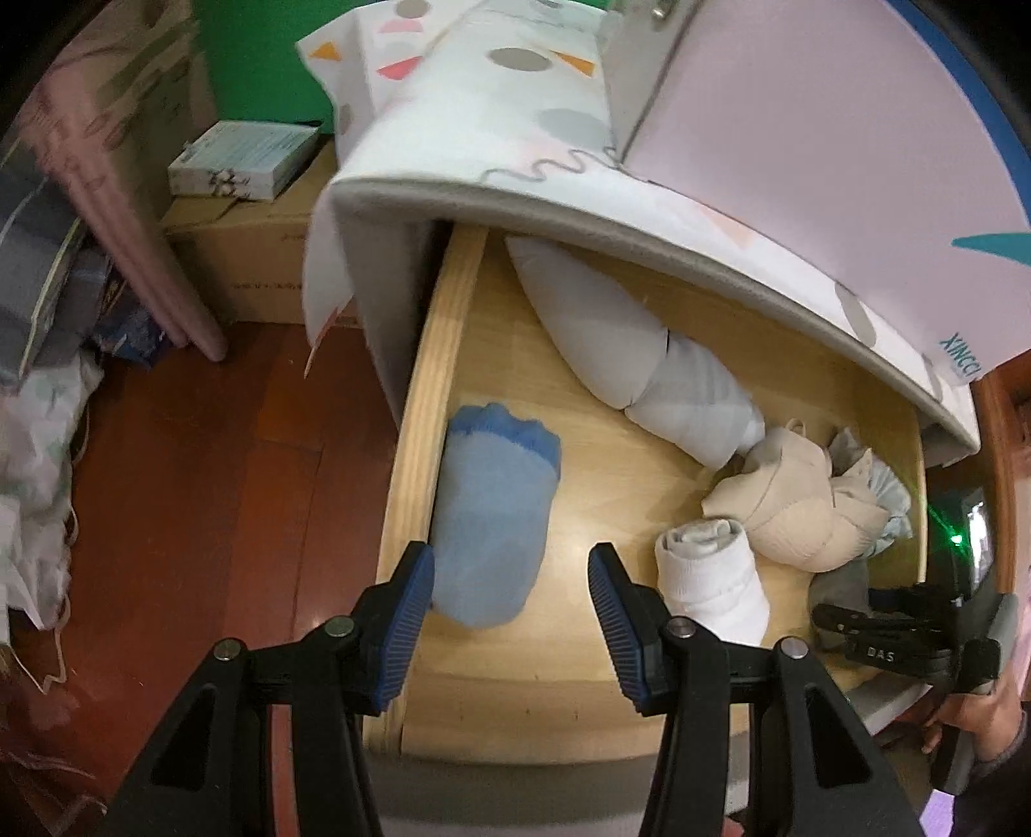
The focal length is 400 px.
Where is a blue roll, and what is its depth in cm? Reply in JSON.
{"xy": [496, 515], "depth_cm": 16.4}
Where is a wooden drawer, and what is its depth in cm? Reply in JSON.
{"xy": [419, 412], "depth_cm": 14.1}
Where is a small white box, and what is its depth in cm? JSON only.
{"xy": [245, 158], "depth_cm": 30.4}
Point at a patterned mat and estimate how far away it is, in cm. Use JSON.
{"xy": [515, 129], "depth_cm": 10.2}
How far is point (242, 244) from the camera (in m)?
0.349
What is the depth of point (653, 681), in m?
0.063
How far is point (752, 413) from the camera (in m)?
0.202
